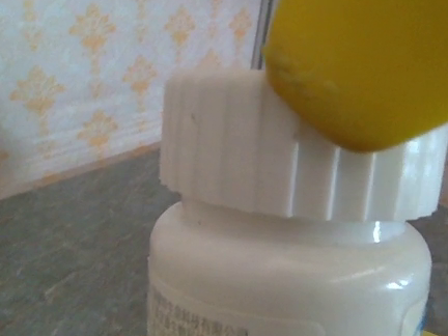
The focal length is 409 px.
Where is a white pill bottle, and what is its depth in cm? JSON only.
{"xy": [284, 332], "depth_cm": 5.1}
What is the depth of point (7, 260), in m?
0.352
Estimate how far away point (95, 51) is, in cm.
47.7
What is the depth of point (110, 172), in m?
0.512
